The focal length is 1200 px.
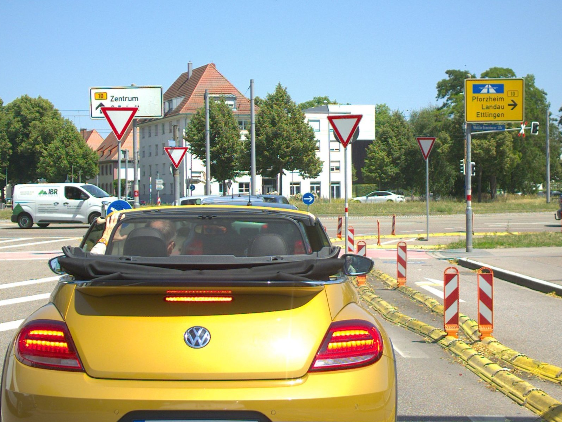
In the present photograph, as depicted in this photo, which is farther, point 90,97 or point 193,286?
point 90,97

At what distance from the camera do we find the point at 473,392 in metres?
9.31

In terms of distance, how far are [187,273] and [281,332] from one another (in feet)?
1.81

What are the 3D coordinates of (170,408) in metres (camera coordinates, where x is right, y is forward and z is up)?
(-0.44, 4.81, -0.78)

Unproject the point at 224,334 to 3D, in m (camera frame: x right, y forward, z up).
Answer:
(-0.24, 5.02, -0.51)

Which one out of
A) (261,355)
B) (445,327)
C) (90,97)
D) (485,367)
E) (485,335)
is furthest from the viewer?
(90,97)

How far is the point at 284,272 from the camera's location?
555cm

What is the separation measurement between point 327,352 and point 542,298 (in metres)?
13.5

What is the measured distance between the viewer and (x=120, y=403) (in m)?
4.85

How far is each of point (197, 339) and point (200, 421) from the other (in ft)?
1.23

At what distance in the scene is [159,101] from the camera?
30336 mm

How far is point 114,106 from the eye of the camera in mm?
30210

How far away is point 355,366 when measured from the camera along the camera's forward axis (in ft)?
16.8

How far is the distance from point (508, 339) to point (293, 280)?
7.93 metres

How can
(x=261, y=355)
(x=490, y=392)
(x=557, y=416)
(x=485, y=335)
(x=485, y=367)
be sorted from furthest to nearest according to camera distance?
(x=485, y=335)
(x=485, y=367)
(x=490, y=392)
(x=557, y=416)
(x=261, y=355)

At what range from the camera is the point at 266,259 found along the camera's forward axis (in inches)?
248

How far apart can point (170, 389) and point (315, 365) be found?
605mm

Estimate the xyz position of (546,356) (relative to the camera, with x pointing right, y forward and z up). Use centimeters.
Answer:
(253, 1151, -138)

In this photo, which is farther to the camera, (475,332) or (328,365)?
(475,332)

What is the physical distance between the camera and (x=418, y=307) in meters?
16.5

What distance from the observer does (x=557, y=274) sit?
21.1 meters

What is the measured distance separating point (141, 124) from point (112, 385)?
21.2 meters

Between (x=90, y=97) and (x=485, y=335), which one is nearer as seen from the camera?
(x=485, y=335)
